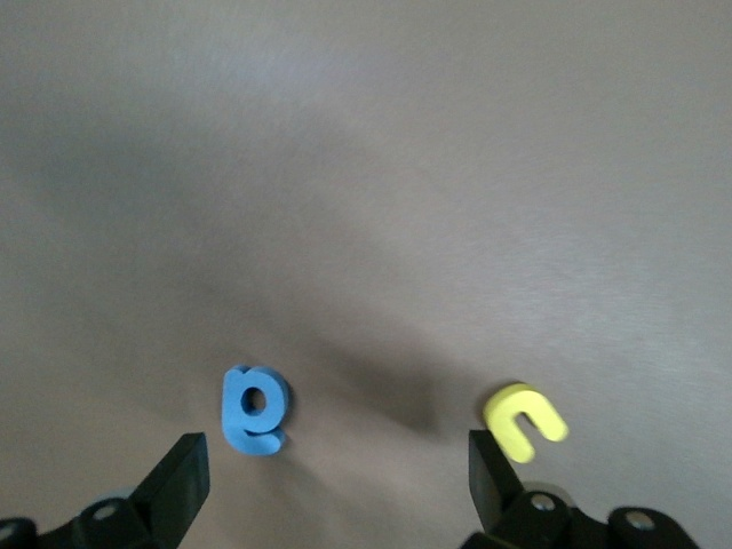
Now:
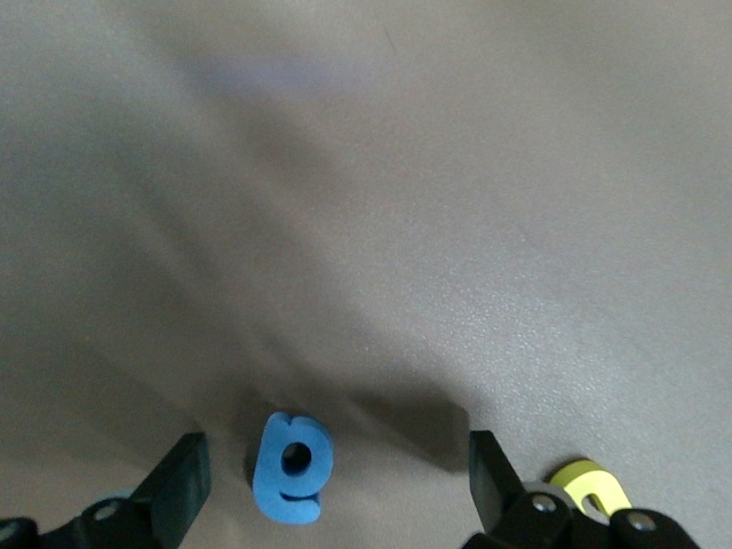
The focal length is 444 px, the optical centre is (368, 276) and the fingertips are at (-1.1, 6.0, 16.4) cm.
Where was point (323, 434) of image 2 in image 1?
[274, 379]
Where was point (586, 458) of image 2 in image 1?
[518, 381]
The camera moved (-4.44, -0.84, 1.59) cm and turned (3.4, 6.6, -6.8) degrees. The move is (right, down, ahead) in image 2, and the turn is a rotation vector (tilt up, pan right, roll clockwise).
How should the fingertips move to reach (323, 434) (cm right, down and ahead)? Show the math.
In image 1: (274, 379)
Lens distortion: small
Without the rotation = (274, 379) rotated by (-3.4, -6.6, 6.8) degrees = (203, 395)
Parallax in x = 203 − 323 = -120 px
Pixels from centre = 203 − 368 = -165 px
Depth = (focal length × move right − pixels from centre × move ahead) ÷ parallax = (444 × (-4.44) − (-165) × 1.59) ÷ (-120) = (-1971.36 − (-262.35)) ÷ (-120) = -1709.01 ÷ (-120) = 14.2 cm
Right of the camera = (x − centre x) × depth ÷ focal length = (323 − 368) × 14.2 ÷ 444 = -1.4 cm
Down from the camera = (y − centre y) × depth ÷ focal length = (434 − 276) × 14.2 ÷ 444 = 5.1 cm
From the fingertips = (right, down, depth) − fingertips = (-1.4, 5.1, 14.2) − (-1.1, 6.0, 16.4) = (-0.3, -0.9, -2.2) cm
Between the fingers? maybe
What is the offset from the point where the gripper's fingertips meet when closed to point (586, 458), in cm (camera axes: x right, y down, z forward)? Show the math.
In image 1: (518, 381)
Lens distortion: small
Without the rotation = (518, 381) rotated by (-3.4, -6.6, 6.8) degrees = (450, 420)
Parallax in x = 450 − 586 = -136 px
Pixels from centre = 450 − 368 = 82 px
Depth = (focal length × move right − pixels from centre × move ahead) ÷ parallax = (444 × (-4.44) − 82 × 1.59) ÷ (-136) = (-1971.36 − 130.38) ÷ (-136) = -2101.74 ÷ (-136) = 15.5 cm
Right of the camera = (x − centre x) × depth ÷ focal length = (586 − 368) × 15.5 ÷ 444 = 7.6 cm
Down from the camera = (y − centre y) × depth ÷ focal length = (458 − 276) × 15.5 ÷ 444 = 6.4 cm
From the fingertips = (right, down, depth) − fingertips = (7.6, 6.4, 15.5) − (-1.1, 6.0, 16.4) = (8.7, 0.4, -0.9) cm
Between the fingers? no
